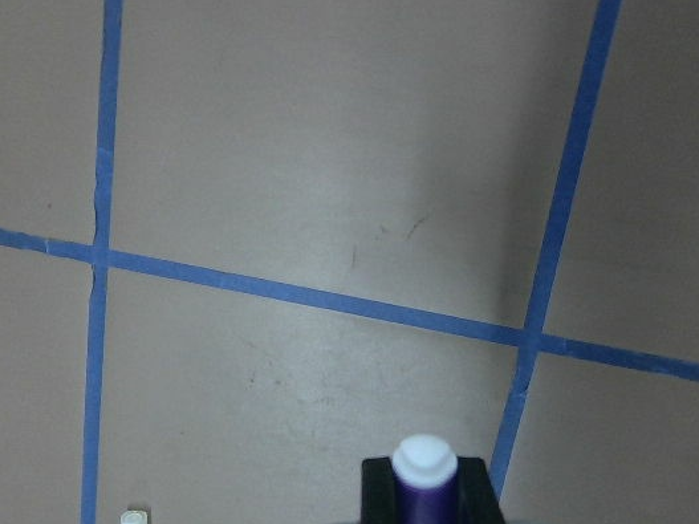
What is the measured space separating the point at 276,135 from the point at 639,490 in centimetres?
27.8

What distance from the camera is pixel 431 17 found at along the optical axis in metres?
0.297

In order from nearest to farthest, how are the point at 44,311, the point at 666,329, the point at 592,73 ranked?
the point at 592,73, the point at 666,329, the point at 44,311

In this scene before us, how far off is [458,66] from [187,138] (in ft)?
0.475

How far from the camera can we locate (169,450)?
37.6cm

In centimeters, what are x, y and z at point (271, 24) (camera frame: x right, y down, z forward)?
(-3.9, -11.8, 31.0)

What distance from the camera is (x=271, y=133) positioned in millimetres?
323

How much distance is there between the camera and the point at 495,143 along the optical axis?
0.306m

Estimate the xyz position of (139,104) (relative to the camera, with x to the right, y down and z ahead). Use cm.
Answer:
(-11.0, -8.3, 33.0)

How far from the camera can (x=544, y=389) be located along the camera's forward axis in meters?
0.330

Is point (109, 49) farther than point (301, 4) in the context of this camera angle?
Yes

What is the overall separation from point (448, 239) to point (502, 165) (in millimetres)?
46

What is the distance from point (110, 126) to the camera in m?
0.336

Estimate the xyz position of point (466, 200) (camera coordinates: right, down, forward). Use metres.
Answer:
(0.060, -0.031, 0.314)

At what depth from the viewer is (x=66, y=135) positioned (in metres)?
0.341

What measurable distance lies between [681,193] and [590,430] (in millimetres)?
135

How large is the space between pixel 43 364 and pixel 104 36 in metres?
0.194

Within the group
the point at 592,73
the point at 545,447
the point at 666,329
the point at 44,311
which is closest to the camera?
the point at 592,73

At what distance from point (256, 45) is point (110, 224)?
5.04 inches

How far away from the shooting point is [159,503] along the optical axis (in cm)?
38.6

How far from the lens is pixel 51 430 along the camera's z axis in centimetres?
38.6

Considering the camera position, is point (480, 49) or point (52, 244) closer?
point (480, 49)

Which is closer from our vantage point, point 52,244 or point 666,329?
point 666,329
